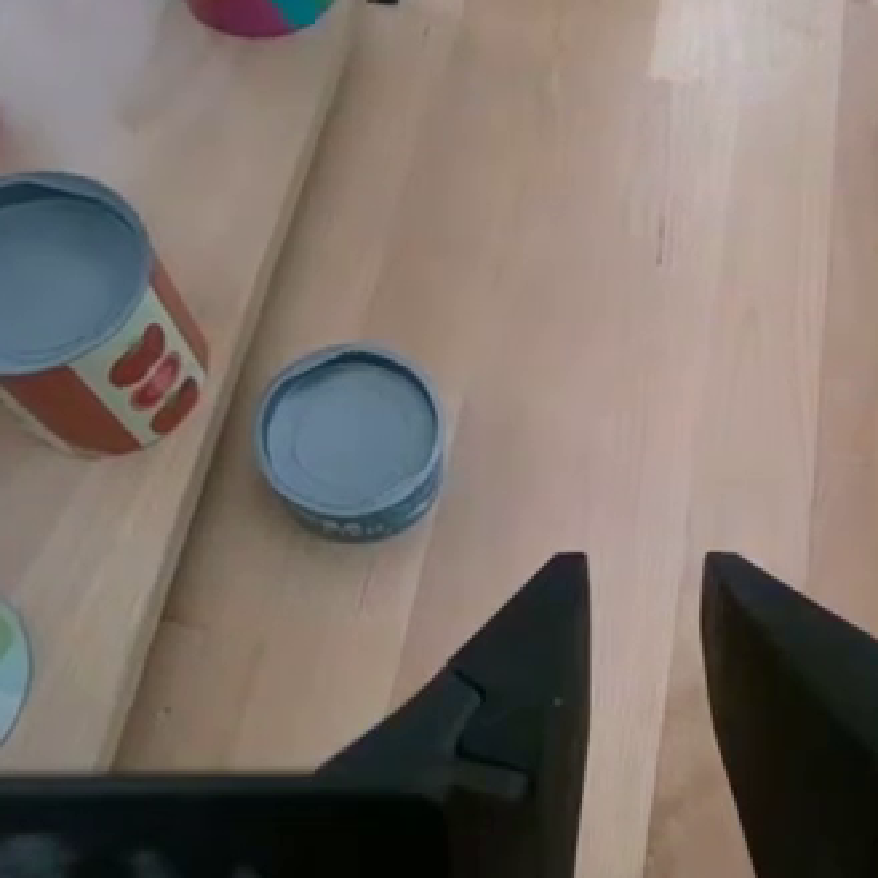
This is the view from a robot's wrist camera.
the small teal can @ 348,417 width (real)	0.064 m
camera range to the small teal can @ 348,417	0.303 m
